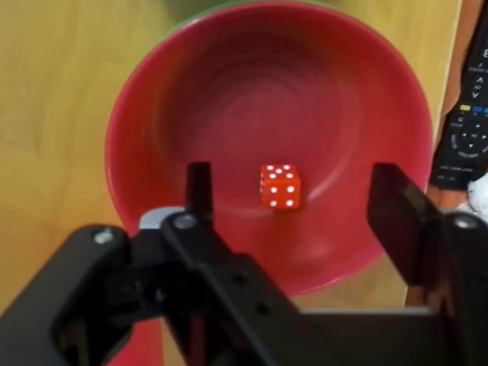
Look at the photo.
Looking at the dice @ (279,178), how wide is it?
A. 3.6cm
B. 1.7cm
B. 1.7cm

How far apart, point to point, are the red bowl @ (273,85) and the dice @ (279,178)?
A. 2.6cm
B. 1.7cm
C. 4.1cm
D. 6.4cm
C. 4.1cm

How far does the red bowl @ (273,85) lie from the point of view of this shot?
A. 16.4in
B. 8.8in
B. 8.8in

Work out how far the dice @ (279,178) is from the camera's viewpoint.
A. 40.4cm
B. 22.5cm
B. 22.5cm

